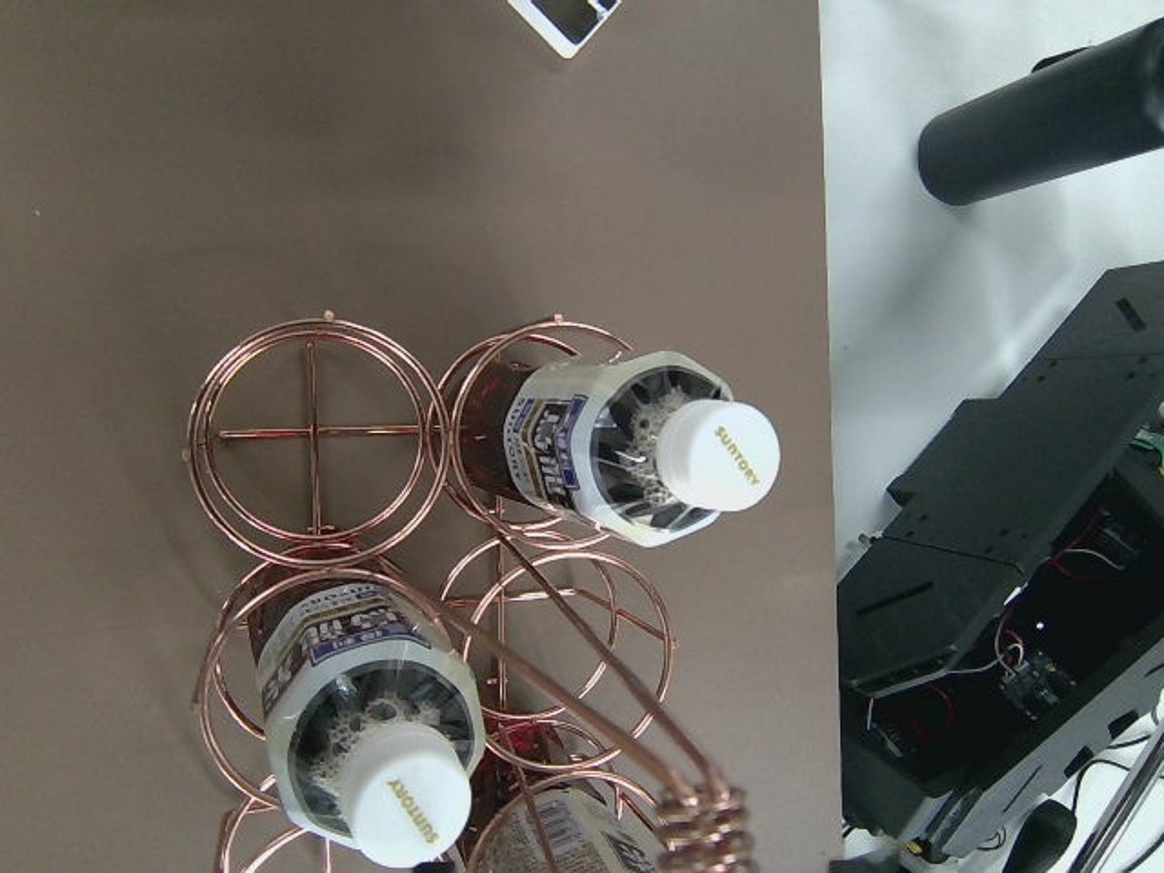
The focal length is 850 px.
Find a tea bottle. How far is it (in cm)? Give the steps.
Location: (619, 446)
Endpoints: (592, 522), (651, 353)
Span in pixels = sqrt((651 - 592)^2 + (522 - 353)^2) = 179 px
Actual span: about 5.6 cm
Distance from the camera = focal length * actual span / span in pixels = 850 * 5.6 / 179 = 26.6 cm
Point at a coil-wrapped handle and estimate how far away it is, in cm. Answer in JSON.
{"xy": [701, 828], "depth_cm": 19.9}
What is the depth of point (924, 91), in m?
0.629
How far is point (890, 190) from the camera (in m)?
0.623
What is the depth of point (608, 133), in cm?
44.2
